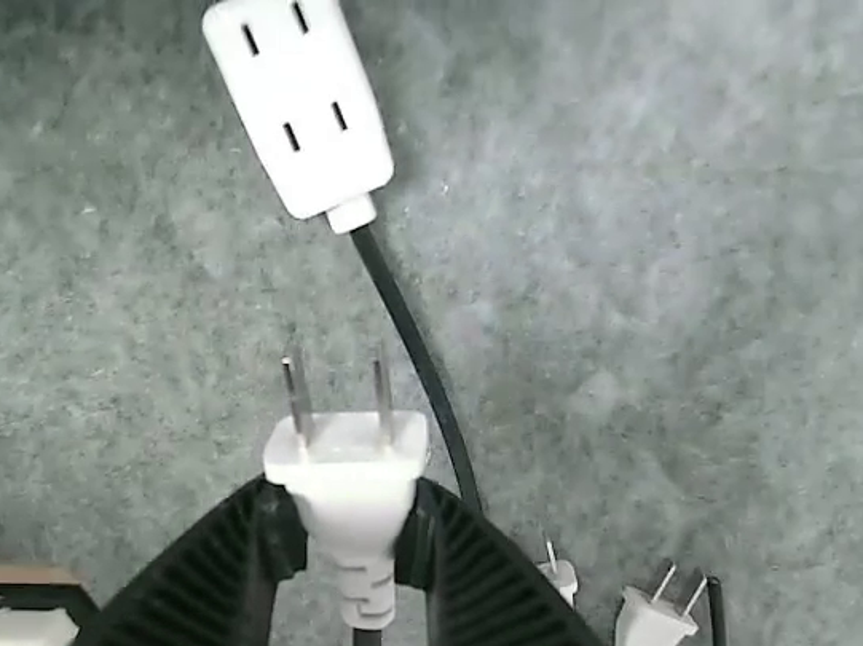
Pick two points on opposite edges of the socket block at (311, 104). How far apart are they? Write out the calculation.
Physical span ≈ 3.1 cm
Endpoints: (247, 132), (367, 80)
Apparent span = √((367 − 247)² + (132 − 80)²) = 131 px
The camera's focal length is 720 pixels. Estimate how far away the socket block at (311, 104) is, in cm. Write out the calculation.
Distance from the camera = focal length × physical span ÷ apparent span = 720 × 3.1 ÷ 131 = 17.0 cm
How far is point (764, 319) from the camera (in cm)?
22.0
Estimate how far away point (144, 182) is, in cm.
19.1
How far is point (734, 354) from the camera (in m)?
0.223
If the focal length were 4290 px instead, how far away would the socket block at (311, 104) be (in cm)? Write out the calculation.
Distance from the camera = focal length × physical span ÷ apparent span = 4290 × 3.1 ÷ 131 = 101.5 cm
